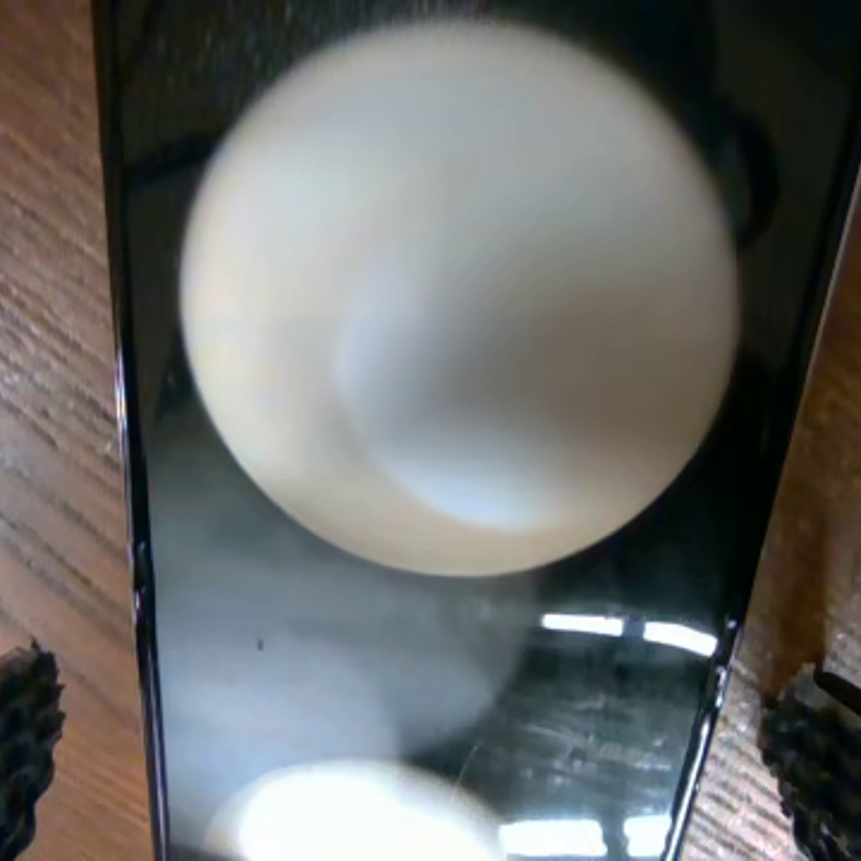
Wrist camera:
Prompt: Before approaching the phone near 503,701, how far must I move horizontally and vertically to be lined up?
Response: 1.0 centimeters to the right; 0.0 centimeters up

